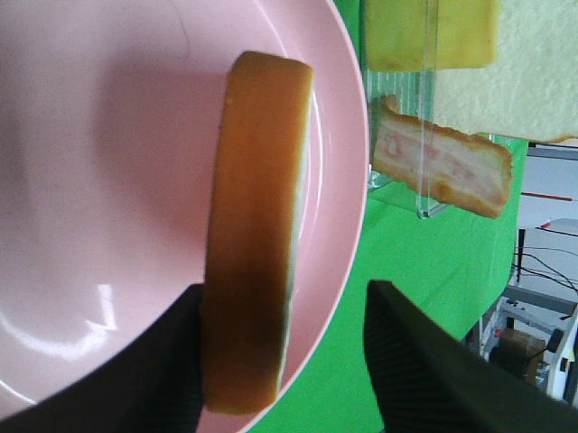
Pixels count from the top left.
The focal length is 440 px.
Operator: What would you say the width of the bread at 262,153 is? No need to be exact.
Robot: 19 millimetres.
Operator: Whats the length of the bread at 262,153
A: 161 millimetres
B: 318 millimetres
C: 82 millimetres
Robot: C
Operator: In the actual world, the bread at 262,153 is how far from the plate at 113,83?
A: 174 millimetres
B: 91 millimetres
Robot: B
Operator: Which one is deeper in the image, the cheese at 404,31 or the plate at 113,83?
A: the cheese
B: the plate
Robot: A
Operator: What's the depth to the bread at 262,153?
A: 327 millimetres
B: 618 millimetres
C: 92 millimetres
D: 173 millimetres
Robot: C
